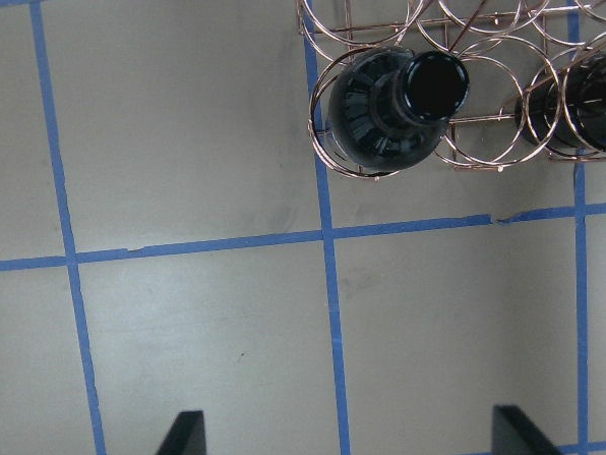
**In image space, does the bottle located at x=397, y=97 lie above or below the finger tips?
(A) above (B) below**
A

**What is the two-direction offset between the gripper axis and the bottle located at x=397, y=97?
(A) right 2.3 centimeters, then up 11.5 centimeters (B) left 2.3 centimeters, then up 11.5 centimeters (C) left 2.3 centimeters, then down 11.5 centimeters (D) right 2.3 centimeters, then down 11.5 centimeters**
A

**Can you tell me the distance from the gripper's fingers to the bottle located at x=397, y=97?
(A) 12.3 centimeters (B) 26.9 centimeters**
A

